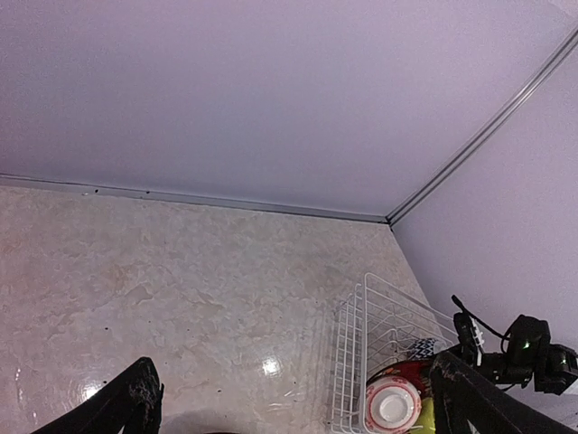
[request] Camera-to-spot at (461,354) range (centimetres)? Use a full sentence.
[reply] The spot at (461,354) appears at a camera distance of 46.3 centimetres.
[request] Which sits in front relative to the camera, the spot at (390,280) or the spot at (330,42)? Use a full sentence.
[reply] Between the spot at (330,42) and the spot at (390,280), the nearer to the camera turns out to be the spot at (330,42).
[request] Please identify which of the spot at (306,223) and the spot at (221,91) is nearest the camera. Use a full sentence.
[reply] Of the spot at (306,223) and the spot at (221,91), the camera is closer to the spot at (221,91).
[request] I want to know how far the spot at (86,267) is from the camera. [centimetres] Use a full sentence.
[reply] The camera is separated from the spot at (86,267) by 41.8 centimetres.
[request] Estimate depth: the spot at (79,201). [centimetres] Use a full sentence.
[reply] Relative to the camera, the spot at (79,201) sits at a depth of 47.4 centimetres.
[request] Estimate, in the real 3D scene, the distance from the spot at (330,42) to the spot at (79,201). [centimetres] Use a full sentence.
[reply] The vector from the spot at (330,42) to the spot at (79,201) has a length of 50.2 centimetres.
